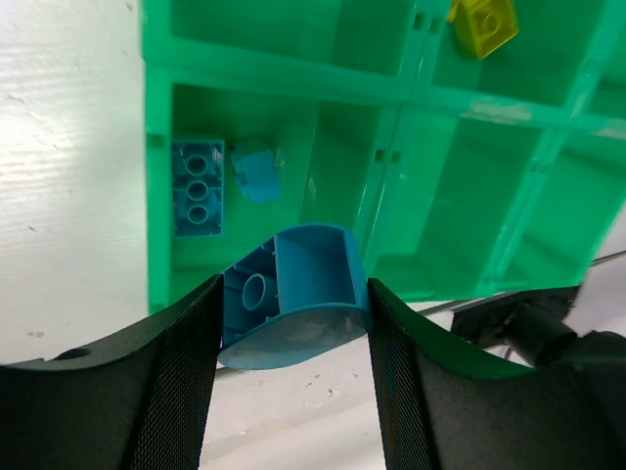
Q1. From the tips of the fingers, how far forward along the approach axis is the blue curved lego at pixel <250, 156>? Use m. Use a full sentence.
A1. The remaining forward travel before the fingers are even with the blue curved lego at pixel <250, 156> is 0.101 meters.

Q2. By how much, and which way, is the blue curved lego at pixel <250, 156> off to the side of the gripper? Use m. Use a full sentence.
A2. Relative to the jaws, the side-to-side position of the blue curved lego at pixel <250, 156> is 0.032 meters to the left.

